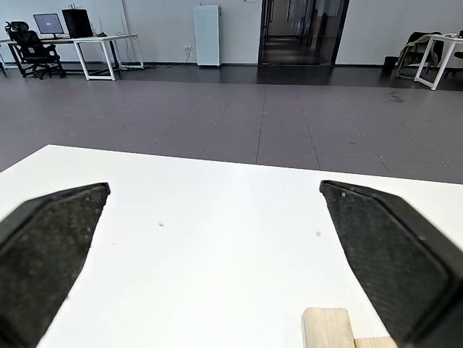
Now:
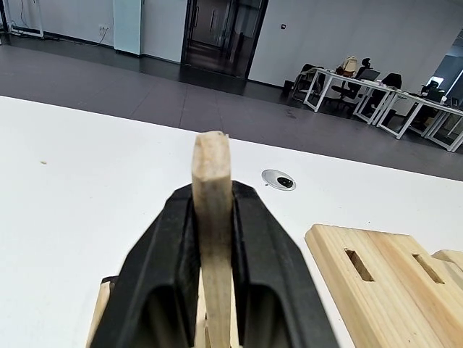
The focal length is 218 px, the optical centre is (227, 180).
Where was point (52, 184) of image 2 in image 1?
[170, 252]
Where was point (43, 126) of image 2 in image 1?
[158, 185]
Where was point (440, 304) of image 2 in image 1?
out of view
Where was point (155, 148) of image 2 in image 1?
[251, 199]
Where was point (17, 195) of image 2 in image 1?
[146, 267]
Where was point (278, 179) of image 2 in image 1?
hidden
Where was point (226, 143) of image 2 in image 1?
moved
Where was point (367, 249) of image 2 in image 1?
out of view
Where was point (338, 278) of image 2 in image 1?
out of view
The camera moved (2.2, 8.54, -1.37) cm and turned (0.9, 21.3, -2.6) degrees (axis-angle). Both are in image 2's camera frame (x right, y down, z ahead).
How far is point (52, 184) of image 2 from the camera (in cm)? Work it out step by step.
Same point in image 1: (170, 252)
Lens distortion: small
Without the rotation = (170, 252) rotated by (-0.9, -21.3, 2.6) degrees = (64, 265)
Shift in y = 265 - 184 = 81 px
Pixels from centre = 265 - 180 = 85 px
Depth = (focal length · move down - pixels from centre · move ahead) / shift = (218 · 8.54 - 85 · (-1.37)) / 81 = (1861.72 - (-116.45)) / 81 = 1978.17 / 81 = 24.4 cm
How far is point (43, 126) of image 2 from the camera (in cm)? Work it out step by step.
Same point in image 1: (158, 185)
Lens distortion: small
Without the rotation = (158, 185) rotated by (-0.9, -21.3, 2.6) degrees = (51, 184)
Shift in y = 184 - 126 = 58 px
Pixels from centre = 184 - 180 = 4 px
Depth = (focal length · move down - pixels from centre · move ahead) / shift = (218 · 8.54 - 4 · (-1.37)) / 58 = (1861.72 - (-5.48)) / 58 = 1867.2 / 58 = 32.2 cm
